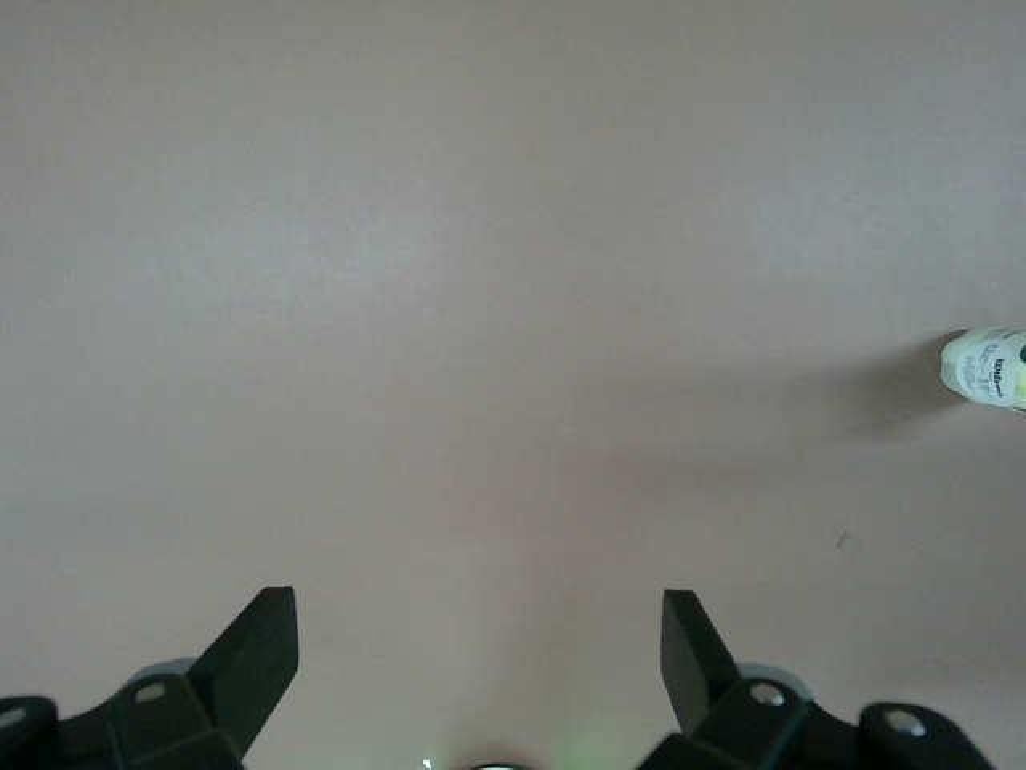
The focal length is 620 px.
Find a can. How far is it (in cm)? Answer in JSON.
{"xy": [988, 364], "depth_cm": 55.6}
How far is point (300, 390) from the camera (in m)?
0.646
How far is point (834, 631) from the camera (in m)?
0.673
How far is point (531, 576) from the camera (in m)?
0.670
